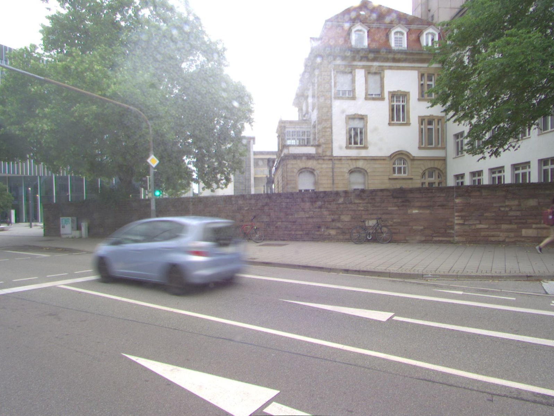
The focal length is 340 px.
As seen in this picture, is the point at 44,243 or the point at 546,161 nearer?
the point at 44,243

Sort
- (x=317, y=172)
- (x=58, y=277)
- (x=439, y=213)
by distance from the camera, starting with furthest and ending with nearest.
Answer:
(x=317, y=172), (x=439, y=213), (x=58, y=277)

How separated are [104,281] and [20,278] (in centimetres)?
235

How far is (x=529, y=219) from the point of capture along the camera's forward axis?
12274mm

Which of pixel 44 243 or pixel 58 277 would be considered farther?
pixel 44 243

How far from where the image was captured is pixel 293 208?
16.2m

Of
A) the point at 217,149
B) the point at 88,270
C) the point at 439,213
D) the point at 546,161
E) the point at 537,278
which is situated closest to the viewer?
the point at 537,278

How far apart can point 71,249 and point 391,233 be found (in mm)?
15198

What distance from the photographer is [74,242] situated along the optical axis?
763 inches

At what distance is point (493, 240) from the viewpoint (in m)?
12.8

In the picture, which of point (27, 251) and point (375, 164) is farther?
point (375, 164)

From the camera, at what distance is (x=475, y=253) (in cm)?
1110

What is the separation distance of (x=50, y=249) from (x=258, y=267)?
14730mm

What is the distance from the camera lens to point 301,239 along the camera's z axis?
633 inches

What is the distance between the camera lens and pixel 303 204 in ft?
52.5

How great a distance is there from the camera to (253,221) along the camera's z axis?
17.2 metres

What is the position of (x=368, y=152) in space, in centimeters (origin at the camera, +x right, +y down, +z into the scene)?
(846, -486, 3098)

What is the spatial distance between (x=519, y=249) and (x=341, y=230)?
6694 mm

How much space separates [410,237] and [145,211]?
48.9 ft

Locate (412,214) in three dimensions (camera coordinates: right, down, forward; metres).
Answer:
(5.66, 0.25, 13.95)

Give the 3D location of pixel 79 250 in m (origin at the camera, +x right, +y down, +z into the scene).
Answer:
(-9.42, 1.96, 16.56)

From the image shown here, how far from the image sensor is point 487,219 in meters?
12.8

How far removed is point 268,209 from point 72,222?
14554mm
